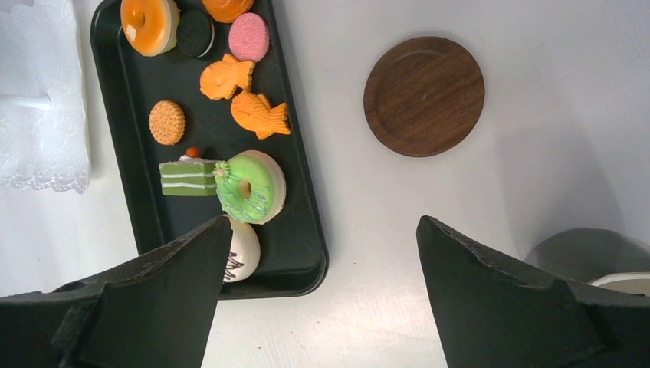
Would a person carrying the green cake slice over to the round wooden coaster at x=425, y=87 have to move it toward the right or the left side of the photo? right
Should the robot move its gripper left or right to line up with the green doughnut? left
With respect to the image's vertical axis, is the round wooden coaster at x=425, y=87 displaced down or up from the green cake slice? up
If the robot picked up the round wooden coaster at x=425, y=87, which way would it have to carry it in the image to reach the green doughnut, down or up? down
